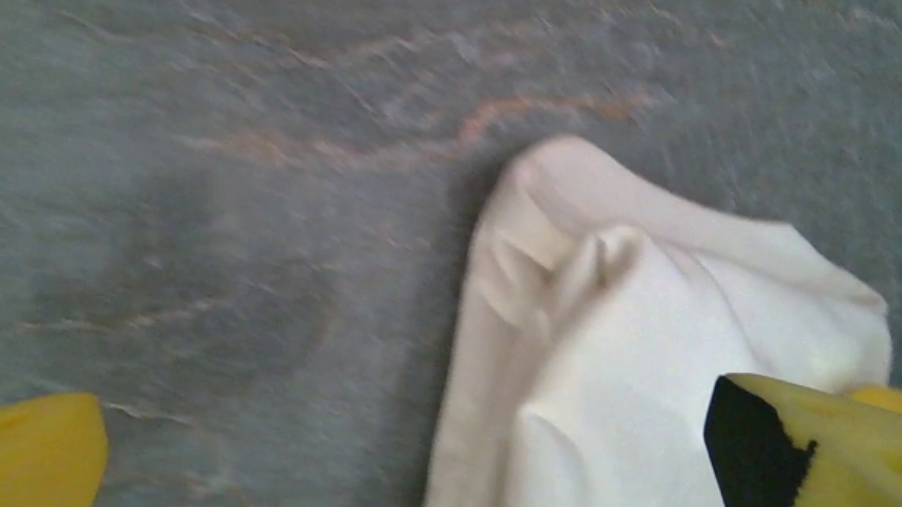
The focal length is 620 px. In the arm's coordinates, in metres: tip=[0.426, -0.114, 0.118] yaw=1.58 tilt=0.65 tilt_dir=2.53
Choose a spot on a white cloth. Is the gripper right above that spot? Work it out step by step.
White cloth: pixel (615, 295)
Where the gripper would land: (269, 315)
Error right in the picture: about 0.092 m
Error up in the picture: about 0.006 m
Picture right, in the arm's axes = (cos(yaw), sin(yaw)) = (cos(1.58), sin(1.58)) = (-0.009, 1.000)
Picture up, in the arm's axes = (-sin(yaw), cos(yaw)) = (-1.000, -0.009)
Move = error right * picture right + error up * picture up = 0.092 * (-0.009, 1.000) + 0.006 * (-1.000, -0.009) = (-0.007, 0.092) m
Target = tip + move = (0.426, -0.114) + (-0.007, 0.092) = (0.419, -0.022) m
Length of the move = sqrt((-0.007)^2 + 0.092^2) = 0.092 m
Lined up (within 0.02 m)? 0.092 >= 0.02, so no
